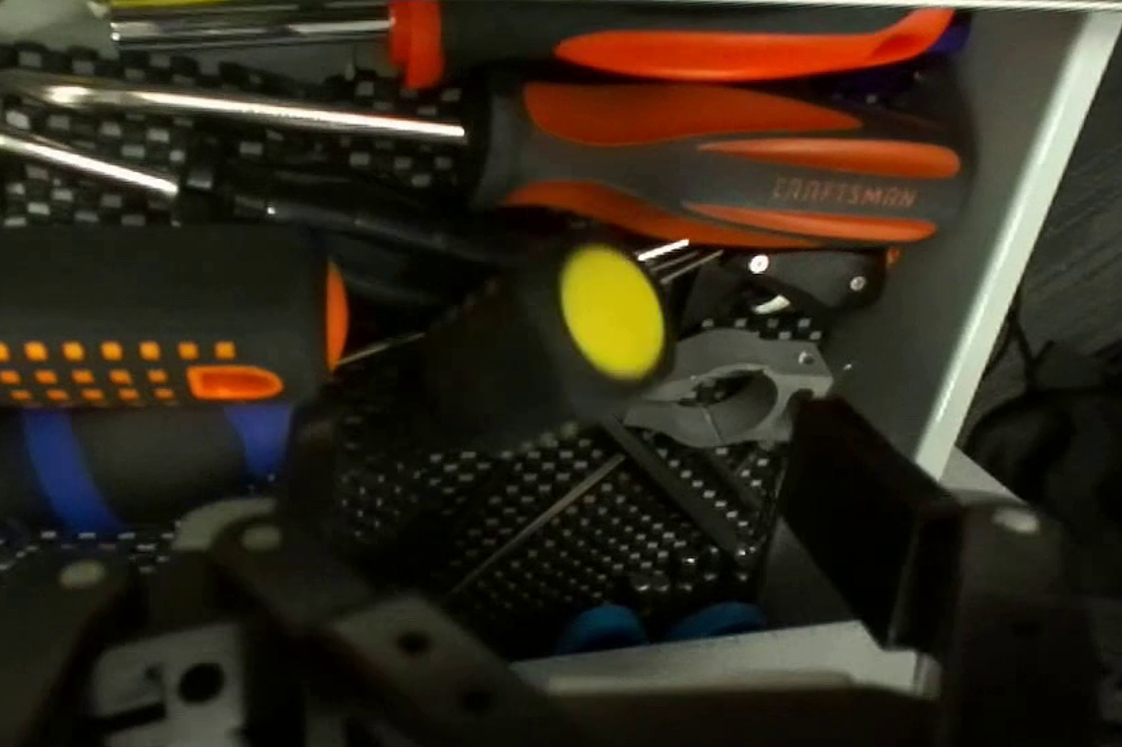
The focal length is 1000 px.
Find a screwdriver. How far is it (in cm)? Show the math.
Pixel: (681, 42)
Opposite edges: (112, 37), (925, 50)
Apparent span = √((925 - 112)² + (50 - 37)²) = 813 px
Actual span ≈ 15.5 cm
Depth = focal length · actual span / apparent span = 1000 · 15.5 / 813 = 19.1 cm
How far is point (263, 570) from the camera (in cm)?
11.0
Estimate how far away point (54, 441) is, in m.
0.191
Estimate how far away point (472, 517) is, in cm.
26.9
